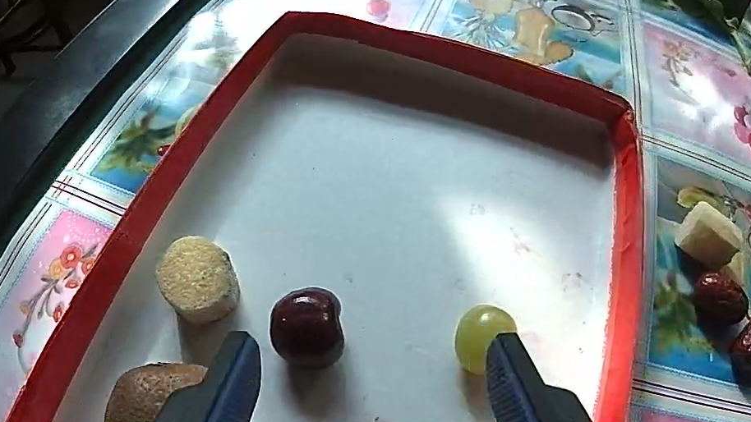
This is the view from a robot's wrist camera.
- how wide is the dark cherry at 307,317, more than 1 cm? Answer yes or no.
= yes
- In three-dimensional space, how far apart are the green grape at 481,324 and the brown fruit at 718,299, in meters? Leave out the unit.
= 0.123
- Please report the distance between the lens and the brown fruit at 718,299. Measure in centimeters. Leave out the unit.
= 19.5
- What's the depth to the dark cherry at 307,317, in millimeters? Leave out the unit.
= 175
